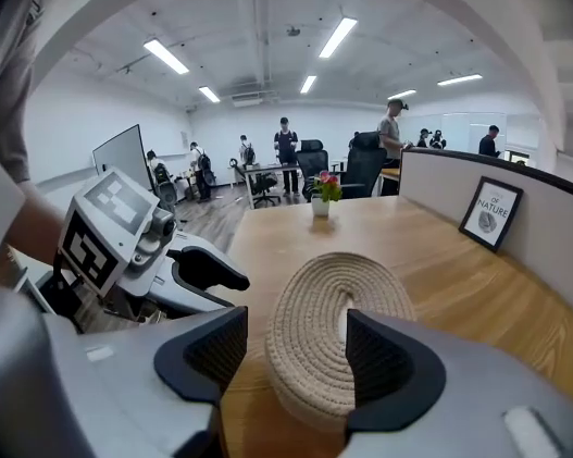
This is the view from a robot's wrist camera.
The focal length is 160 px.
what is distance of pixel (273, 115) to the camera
about 4.97 meters
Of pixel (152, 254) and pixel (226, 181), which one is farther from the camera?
pixel (226, 181)
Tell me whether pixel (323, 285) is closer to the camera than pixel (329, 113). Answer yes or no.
yes
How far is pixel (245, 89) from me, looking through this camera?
about 4.19 meters
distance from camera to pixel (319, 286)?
about 0.21 meters
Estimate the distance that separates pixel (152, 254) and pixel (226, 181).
about 6.34 meters
